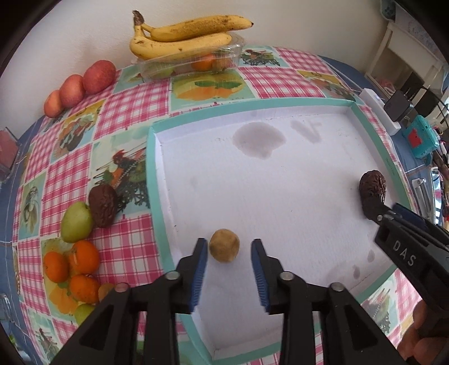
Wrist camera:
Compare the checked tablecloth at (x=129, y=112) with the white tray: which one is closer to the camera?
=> Measured from the camera, the closer of the checked tablecloth and the white tray is the white tray.
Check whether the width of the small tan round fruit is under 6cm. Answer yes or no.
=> yes
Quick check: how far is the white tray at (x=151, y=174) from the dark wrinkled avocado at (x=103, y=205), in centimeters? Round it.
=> The vector from the white tray to the dark wrinkled avocado has a length of 6cm.
